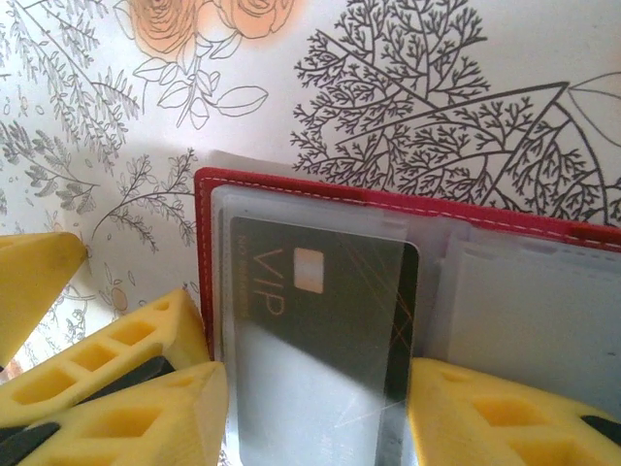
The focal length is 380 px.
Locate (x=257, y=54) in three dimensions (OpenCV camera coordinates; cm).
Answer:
(-1.6, -5.0, 10.6)

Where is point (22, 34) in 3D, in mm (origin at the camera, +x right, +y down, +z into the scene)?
(-138, -94, 179)

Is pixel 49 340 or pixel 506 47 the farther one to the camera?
pixel 49 340

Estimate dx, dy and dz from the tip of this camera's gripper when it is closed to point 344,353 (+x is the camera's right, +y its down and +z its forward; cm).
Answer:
(0.7, -0.5, 0.4)

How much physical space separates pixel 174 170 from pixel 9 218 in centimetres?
17.1

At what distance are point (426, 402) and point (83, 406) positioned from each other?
68 millimetres

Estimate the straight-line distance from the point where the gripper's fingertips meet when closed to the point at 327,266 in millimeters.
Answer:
27

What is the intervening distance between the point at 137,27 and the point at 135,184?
5.7 cm

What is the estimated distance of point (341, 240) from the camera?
0.297 ft

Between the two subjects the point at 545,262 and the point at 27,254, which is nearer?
the point at 545,262

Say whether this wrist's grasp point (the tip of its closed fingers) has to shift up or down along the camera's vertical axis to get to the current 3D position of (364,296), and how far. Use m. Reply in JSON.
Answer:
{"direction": "up", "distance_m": 0.020}

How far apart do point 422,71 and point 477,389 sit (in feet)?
0.220

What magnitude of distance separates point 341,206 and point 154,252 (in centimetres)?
9.3

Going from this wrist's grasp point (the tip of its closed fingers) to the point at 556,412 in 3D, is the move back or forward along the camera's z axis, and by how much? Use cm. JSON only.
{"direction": "back", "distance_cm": 2.9}

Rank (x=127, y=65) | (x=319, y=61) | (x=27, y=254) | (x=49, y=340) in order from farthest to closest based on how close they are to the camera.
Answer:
(x=49, y=340) → (x=27, y=254) → (x=127, y=65) → (x=319, y=61)

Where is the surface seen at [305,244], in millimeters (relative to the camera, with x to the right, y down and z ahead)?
(-2, 3, 95)

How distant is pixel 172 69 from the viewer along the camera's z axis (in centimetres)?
12.7

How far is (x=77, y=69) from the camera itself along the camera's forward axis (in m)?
0.159

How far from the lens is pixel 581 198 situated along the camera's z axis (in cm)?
7.1

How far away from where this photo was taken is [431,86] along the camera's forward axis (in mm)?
83

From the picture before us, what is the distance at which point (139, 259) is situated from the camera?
0.160m

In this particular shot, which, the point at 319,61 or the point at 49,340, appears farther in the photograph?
the point at 49,340

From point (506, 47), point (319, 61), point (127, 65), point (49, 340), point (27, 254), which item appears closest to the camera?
point (506, 47)

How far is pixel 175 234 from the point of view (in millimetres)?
143

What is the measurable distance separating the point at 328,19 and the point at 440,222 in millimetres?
56

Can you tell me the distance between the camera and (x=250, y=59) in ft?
0.354

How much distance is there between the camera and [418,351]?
0.091 m
